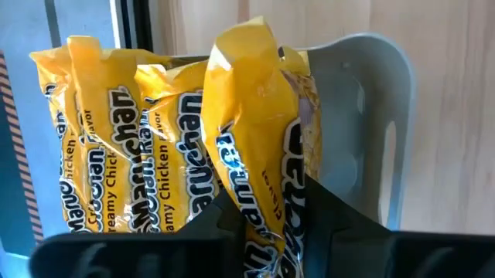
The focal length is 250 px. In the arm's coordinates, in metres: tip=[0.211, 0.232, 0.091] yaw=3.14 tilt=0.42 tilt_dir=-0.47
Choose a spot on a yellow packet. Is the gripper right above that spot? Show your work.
Yellow packet: at (179, 173)
Where the gripper would land: (308, 146)
Error right in the image ≈ -0.044 m
Error up in the image ≈ 0.002 m
Image right, in the arm's axes = (cos(yaw), sin(yaw)) = (cos(3.14), sin(3.14)) = (-1.000, 0.002)
Image up, in the arm's axes = (-sin(yaw), cos(yaw)) = (-0.002, -1.000)
Move = error right × image right + error up × image up = -0.044 × (-1.000, 0.002) + 0.002 × (-0.002, -1.000) = (0.044, -0.002) m
New position = tip + move = (0.211, 0.232) + (0.044, -0.002) = (0.255, 0.230) m
Length of the move = √(0.044² + (-0.002)²) = 0.044 m
Lined up (within 0.02 m)? 0.044 ≥ 0.02, so no
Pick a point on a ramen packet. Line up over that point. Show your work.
Ramen packet: at (251, 122)
Where the gripper would land: (308, 146)
Error right in the image ≈ 0.005 m (measured parallel to the ground, though from here the point appears left of the landing spot)
Error up in the image ≈ 0.030 m
Image right, in the arm's axes = (cos(yaw), sin(yaw)) = (cos(3.14), sin(3.14)) = (-1.000, 0.002)
Image up, in the arm's axes = (-sin(yaw), cos(yaw)) = (-0.002, -1.000)
Move = error right × image right + error up × image up = 0.005 × (-1.000, 0.002) + 0.030 × (-0.002, -1.000) = (-0.005, -0.030) m
New position = tip + move = (0.211, 0.232) + (-0.005, -0.030) = (0.206, 0.202) m
Length of the move = √((-0.005)² + (-0.030)²) = 0.030 m
Already lined up (within 0.02 m)? 0.030 ≥ 0.02, so no
